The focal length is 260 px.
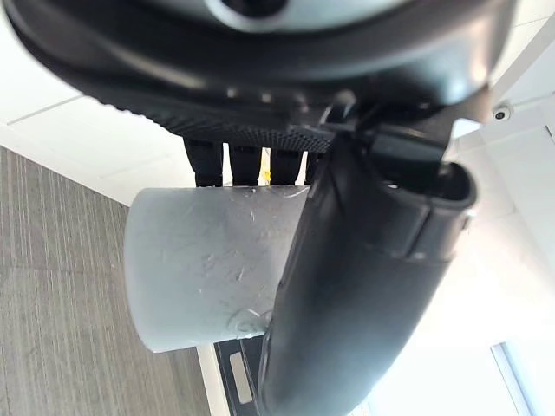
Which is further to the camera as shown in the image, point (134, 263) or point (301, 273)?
point (134, 263)

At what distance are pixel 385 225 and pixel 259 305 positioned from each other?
0.183 ft

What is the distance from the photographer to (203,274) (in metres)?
0.088

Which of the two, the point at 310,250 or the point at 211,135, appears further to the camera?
the point at 211,135

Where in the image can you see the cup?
(204, 269)

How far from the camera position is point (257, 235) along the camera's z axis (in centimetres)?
9.2

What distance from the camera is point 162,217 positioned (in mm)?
91

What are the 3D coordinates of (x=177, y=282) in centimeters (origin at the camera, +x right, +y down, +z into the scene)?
(-3.7, 2.1, 8.7)

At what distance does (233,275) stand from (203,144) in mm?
54

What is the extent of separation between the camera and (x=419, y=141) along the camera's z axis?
0.052m

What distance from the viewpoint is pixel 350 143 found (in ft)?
0.178

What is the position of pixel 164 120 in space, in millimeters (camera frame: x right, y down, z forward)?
(-32, -26, 69)

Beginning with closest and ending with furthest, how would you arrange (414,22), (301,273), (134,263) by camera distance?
(414,22) → (301,273) → (134,263)

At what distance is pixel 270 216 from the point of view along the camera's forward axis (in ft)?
0.311

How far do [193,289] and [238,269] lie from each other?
0.016m

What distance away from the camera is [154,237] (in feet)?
0.290

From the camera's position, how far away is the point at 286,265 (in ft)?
0.236

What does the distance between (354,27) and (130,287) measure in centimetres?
9.2
